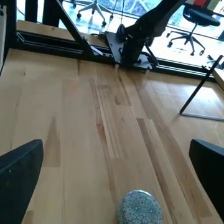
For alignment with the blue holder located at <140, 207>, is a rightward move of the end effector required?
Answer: yes
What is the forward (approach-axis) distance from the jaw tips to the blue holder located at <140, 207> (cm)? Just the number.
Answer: 12.8
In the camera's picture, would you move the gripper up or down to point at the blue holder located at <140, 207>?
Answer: down
